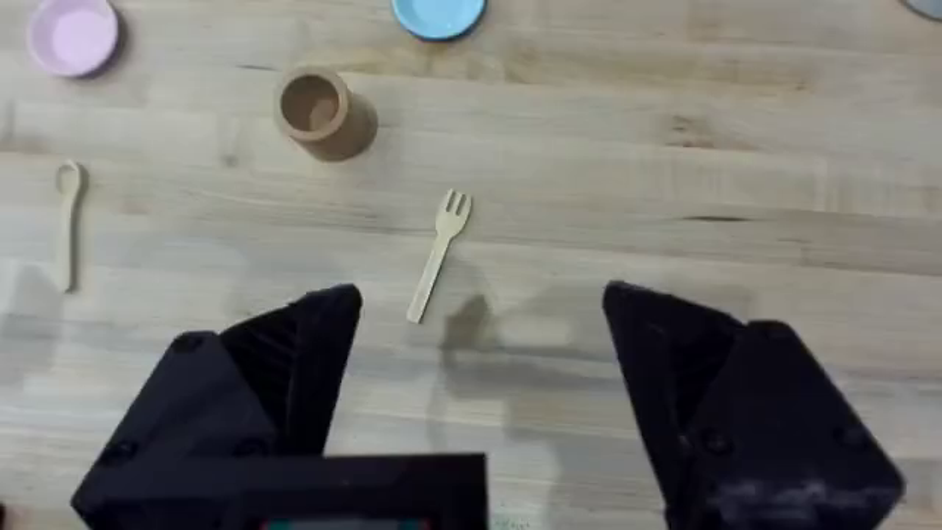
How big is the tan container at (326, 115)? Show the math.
Actual span ≈ 7.9 cm
Opposite edges: (283, 79), (364, 149)
Span in pixels = √((364 − 283)² + (149 − 79)²) = 107 px
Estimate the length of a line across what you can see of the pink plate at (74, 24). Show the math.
Actual span ≈ 7.9 cm
Opposite edges: (28, 38), (117, 38)
Span in pixels = 117 − 28 = 89 px
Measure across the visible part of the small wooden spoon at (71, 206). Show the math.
Actual span ≈ 11.0 cm
Opposite edges: (71, 161), (71, 289)
Span in pixels = 289 − 161 = 128 px
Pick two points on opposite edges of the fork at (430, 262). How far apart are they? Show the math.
Actual span ≈ 10.9 cm
Opposite edges: (406, 314), (463, 193)
Span in pixels = √((463 − 406)² + (314 − 193)²) = 134 px
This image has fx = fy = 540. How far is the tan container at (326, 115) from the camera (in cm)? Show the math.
Depth = focal length × actual span / span in pixels = 540 × 7.9 / 107 = 39.9 cm
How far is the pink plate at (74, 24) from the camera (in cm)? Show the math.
Depth = focal length × actual span / span in pixels = 540 × 7.9 / 89 = 47.9 cm
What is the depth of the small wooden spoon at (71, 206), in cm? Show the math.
Depth = focal length × actual span / span in pixels = 540 × 11.0 / 128 = 46.4 cm
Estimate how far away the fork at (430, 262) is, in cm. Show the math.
Depth = focal length × actual span / span in pixels = 540 × 10.9 / 134 = 43.9 cm
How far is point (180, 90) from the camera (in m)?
0.464
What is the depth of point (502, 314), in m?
0.432
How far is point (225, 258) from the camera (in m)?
0.447
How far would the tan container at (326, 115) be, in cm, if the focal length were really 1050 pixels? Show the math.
Depth = focal length × actual span / span in pixels = 1050 × 7.9 / 107 = 77.5 cm
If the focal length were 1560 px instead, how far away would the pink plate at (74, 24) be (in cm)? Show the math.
Depth = focal length × actual span / span in pixels = 1560 × 7.9 / 89 = 138.5 cm
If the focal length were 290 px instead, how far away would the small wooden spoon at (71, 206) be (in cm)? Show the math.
Depth = focal length × actual span / span in pixels = 290 × 11.0 / 128 = 24.9 cm
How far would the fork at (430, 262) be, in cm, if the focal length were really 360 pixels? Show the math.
Depth = focal length × actual span / span in pixels = 360 × 10.9 / 134 = 29.3 cm
